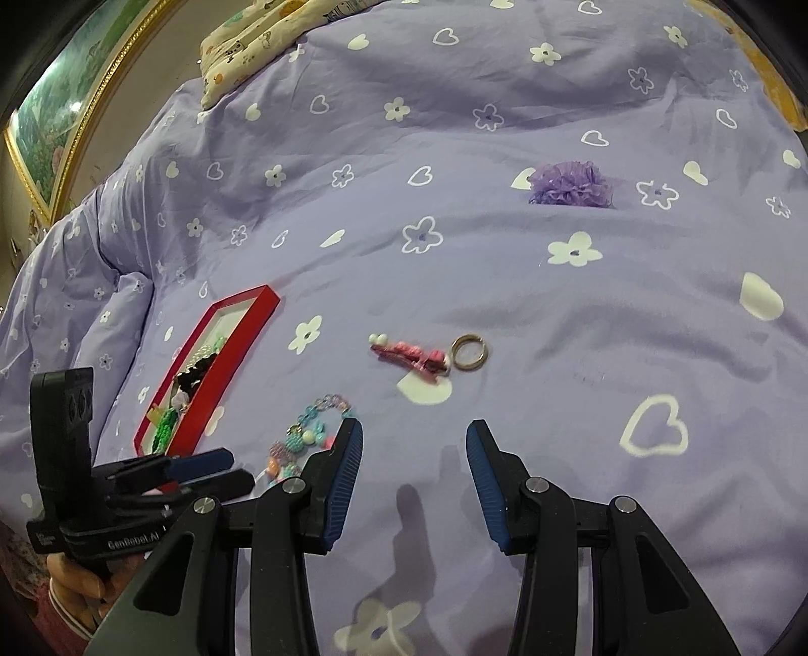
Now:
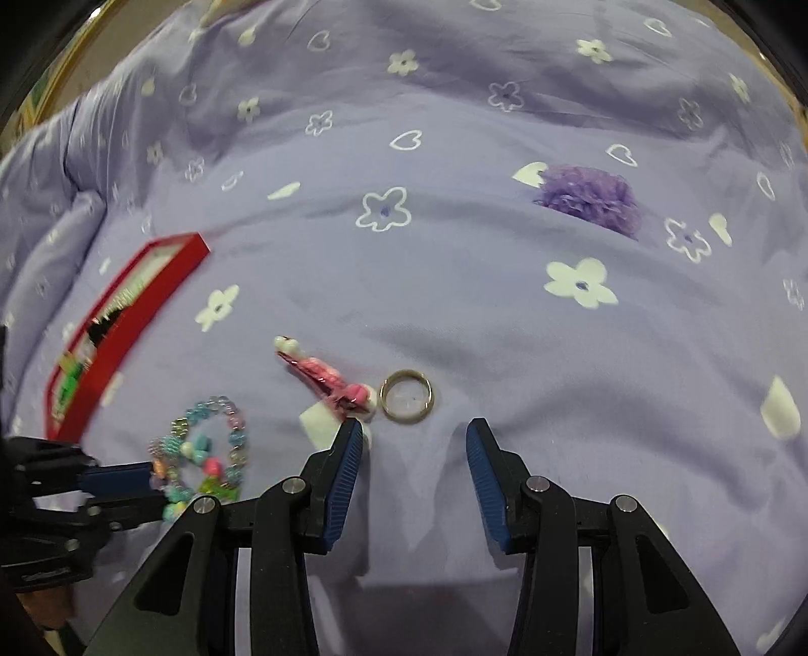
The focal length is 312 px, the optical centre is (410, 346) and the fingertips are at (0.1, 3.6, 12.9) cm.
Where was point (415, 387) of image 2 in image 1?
[474, 346]
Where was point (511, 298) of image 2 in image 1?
[526, 273]
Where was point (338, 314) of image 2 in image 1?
[408, 313]
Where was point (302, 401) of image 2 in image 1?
[396, 375]
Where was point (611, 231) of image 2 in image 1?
[590, 208]
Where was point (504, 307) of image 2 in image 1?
[522, 280]
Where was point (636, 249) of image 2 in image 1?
[612, 215]
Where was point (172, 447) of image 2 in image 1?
[292, 441]
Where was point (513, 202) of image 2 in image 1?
[516, 206]
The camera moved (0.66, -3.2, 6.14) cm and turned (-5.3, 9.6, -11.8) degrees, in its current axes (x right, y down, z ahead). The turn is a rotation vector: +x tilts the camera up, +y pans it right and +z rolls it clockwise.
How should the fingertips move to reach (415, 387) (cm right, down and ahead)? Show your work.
Match in image 1: (474, 346)
Lens distortion: small
Corrected for the turn = (474, 346) rotated by (5.3, -9.6, 11.8) degrees = (423, 325)
Disparity in y = 325 − 387 = -62 px
Pixels from centre = 325 − 346 = -21 px
Depth = (focal length × move down − pixels from centre × move ahead) / disparity = (312 × (-3.2) − (-21) × 6.14) / (-62) = (-998.4 − (-128.94)) / (-62) = -869.46 / (-62) = 14.0 cm
Right of the camera = (x − centre x) × depth / focal length = (415 − 410) × 14.0 / 312 = 0.2 cm
Down from the camera = (y − centre y) × depth / focal length = (387 − 346) × 14.0 / 312 = 1.8 cm
From the fingertips = (right, down, depth) − fingertips = (0.2, 1.8, 14.0) − (0.1, 3.6, 12.9) = (0.1, -1.8, 1.1) cm
Is that point where the fingertips would close? maybe
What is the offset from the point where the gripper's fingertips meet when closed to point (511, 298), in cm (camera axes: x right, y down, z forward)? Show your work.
Match in image 1: (526, 273)
Lens distortion: too large to triangulate
Estimated depth ≈ 15.2 cm
Right of the camera ≈ 5.2 cm
Down from the camera ≈ -2.4 cm
From the fingertips = (right, down, depth) − fingertips = (5.2, -2.4, 15.2) − (0.1, 3.6, 12.9) = (5.1, -6.0, 2.3) cm
Is that point where the fingertips would close? no
